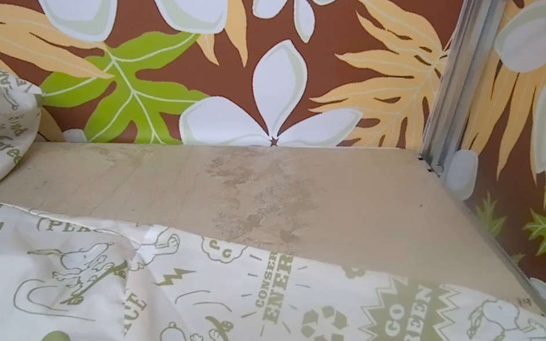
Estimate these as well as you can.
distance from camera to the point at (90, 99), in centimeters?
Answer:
47.0 centimeters.
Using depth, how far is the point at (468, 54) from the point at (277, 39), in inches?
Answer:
9.0 inches.
